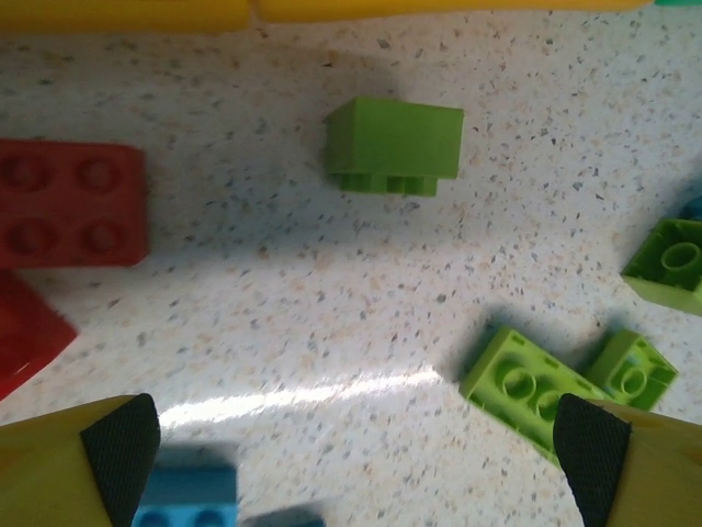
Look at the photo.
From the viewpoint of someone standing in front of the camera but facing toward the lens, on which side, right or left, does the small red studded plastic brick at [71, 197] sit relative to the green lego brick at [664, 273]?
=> Right.
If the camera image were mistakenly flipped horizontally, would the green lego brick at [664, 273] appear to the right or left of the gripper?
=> Left.
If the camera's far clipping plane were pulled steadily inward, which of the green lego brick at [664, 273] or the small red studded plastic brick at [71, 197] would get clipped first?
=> The green lego brick.
